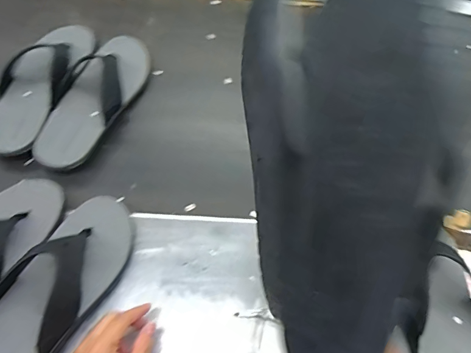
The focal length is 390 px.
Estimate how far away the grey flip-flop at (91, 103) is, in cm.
64.8
